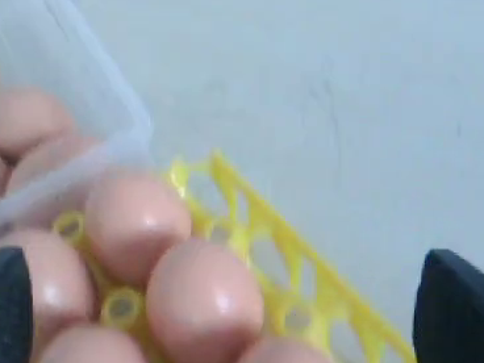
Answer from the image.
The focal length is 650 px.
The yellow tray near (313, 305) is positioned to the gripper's right.
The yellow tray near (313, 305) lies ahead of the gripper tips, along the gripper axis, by 11.7 cm.
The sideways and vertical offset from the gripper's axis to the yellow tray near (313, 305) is 3.5 cm to the right and 9.0 cm down.
